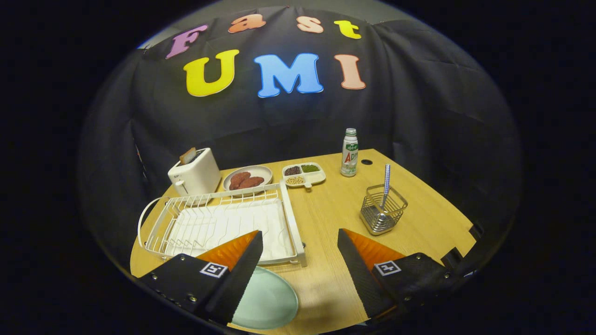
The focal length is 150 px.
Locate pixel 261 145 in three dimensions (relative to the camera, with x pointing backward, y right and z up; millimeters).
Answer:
(-780, -212, 168)

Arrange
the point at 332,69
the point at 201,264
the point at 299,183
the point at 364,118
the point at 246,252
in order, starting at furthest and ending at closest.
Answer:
the point at 364,118 → the point at 332,69 → the point at 299,183 → the point at 246,252 → the point at 201,264

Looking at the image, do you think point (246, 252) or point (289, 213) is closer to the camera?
point (246, 252)

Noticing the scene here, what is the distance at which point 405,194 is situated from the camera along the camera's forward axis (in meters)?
0.411

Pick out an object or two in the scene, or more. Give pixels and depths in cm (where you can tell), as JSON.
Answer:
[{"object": "spoon", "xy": [386, 184], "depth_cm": 31.2}, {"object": "wire basket", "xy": [382, 209]}, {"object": "pale green plate", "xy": [267, 300]}, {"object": "emptied dish rack", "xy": [219, 223], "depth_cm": 37.1}]

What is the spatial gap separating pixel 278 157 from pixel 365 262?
0.790 m

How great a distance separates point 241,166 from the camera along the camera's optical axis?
0.794m

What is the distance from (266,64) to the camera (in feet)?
1.937

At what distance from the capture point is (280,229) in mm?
353

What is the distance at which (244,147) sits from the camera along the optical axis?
2.484 feet

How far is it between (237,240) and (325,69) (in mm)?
962

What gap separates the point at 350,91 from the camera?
758mm

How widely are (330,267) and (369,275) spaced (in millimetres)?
235

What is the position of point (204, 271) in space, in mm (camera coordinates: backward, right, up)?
(-54, -56, -64)

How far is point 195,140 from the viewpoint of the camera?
65.7 cm

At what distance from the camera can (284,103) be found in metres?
0.717

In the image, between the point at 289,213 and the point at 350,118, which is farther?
the point at 350,118

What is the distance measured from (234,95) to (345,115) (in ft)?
2.076
